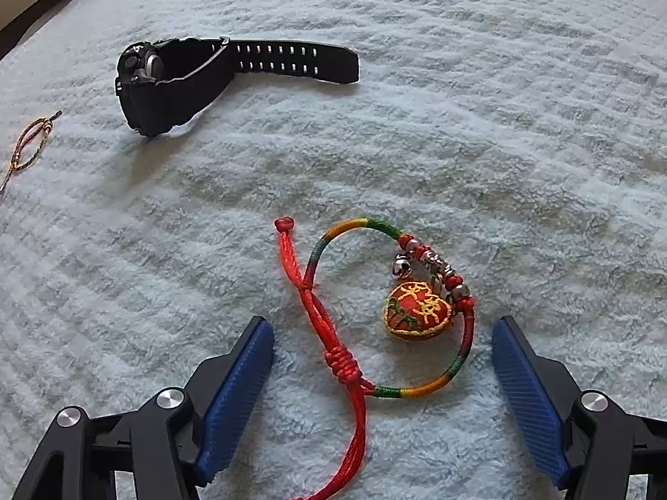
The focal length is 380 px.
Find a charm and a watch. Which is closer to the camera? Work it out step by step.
Charm: at (415, 315), depth ≈ 10.5 cm
Watch: at (191, 77), depth ≈ 15.7 cm
Depths: 10.5 < 15.7
Closer: charm
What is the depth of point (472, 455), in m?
0.090
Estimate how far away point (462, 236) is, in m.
0.127
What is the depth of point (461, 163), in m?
0.144
